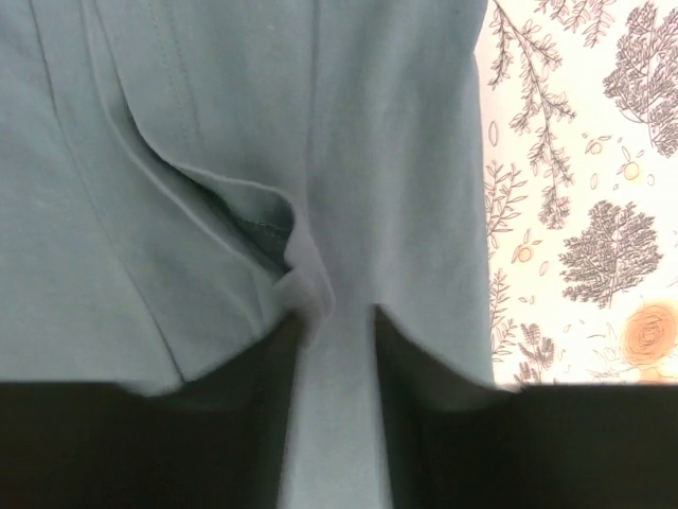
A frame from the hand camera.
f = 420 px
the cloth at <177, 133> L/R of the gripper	left
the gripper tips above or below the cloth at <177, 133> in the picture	below
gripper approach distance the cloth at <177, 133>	6.1 centimetres
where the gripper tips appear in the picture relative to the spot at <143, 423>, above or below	above
